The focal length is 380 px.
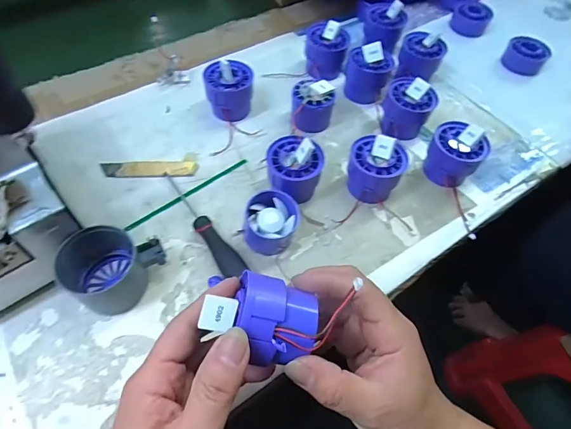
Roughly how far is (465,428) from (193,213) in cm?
28.5

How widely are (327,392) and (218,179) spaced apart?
253 mm

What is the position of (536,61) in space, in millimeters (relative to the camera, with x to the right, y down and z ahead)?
(341, -208, 518)

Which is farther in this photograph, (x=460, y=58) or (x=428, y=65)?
(x=460, y=58)

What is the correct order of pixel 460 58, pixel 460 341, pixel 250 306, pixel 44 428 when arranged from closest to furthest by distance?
pixel 250 306
pixel 44 428
pixel 460 58
pixel 460 341

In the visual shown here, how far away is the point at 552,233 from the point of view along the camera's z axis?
65.5 cm

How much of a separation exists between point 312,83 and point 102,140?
9.62 inches

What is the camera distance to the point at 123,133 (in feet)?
1.430

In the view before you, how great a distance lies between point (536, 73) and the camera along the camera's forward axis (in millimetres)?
537

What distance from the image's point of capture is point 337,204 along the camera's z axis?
1.300 feet

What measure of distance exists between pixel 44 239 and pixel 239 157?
8.13 inches

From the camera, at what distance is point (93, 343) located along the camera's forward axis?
0.310 meters

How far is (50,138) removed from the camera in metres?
0.410

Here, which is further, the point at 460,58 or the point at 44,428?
the point at 460,58

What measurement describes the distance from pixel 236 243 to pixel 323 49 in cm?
26.9

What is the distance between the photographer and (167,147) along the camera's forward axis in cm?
43.1

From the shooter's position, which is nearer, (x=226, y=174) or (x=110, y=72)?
(x=226, y=174)

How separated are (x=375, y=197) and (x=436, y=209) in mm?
69

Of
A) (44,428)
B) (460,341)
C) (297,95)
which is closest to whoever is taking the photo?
(44,428)

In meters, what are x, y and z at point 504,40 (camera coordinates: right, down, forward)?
(0.322, -0.257, 0.562)

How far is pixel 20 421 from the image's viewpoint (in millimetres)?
277

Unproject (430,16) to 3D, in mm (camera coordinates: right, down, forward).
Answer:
(228, -310, 599)

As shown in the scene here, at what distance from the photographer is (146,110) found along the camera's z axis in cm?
45.9
